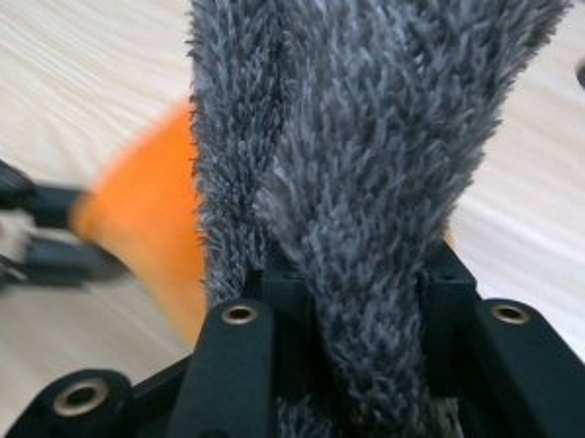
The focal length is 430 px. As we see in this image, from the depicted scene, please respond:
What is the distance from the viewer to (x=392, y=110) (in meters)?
0.068

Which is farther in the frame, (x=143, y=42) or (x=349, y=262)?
(x=143, y=42)

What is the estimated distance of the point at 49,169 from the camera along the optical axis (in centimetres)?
29.0

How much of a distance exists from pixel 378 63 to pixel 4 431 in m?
0.241

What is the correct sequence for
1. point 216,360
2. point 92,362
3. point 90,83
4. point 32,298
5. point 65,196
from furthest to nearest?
point 90,83 → point 32,298 → point 92,362 → point 65,196 → point 216,360

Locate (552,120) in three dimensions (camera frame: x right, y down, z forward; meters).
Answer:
(0.177, -0.067, 0.279)

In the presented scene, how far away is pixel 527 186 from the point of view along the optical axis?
0.254 m

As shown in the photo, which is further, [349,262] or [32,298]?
[32,298]

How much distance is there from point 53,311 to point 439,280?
22.9cm

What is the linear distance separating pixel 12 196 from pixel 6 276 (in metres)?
0.035

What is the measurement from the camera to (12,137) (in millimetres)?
307

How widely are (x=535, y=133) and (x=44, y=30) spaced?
0.399 m

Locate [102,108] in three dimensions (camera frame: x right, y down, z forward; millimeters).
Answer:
(-138, -81, 316)

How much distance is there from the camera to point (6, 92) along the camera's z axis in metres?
0.333

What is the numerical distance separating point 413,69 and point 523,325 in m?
0.044

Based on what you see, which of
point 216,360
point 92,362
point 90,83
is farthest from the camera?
point 90,83

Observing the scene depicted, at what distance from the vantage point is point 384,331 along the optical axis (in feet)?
0.243

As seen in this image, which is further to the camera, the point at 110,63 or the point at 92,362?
the point at 110,63

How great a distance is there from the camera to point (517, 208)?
0.246m

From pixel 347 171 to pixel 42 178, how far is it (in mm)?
276

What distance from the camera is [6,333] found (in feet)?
0.763

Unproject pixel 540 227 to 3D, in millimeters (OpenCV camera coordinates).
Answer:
(144, 5, 238)

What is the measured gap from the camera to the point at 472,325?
6.9 centimetres
